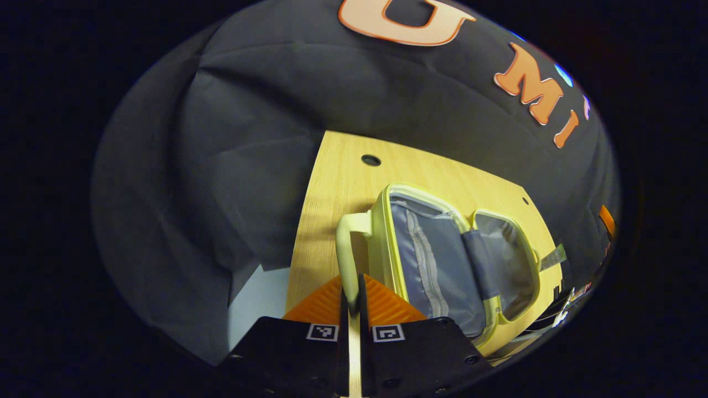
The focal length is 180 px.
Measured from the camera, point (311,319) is 7.1 centimetres away.
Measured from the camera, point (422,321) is 6.1 centimetres away.
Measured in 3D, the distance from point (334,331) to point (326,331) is 0.4 centimetres.
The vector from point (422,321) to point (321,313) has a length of 5.3 centimetres.
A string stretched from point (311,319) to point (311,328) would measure 1.4 centimetres.
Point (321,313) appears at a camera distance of 7.8 centimetres.
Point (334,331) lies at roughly 5.8 centimetres from the camera.
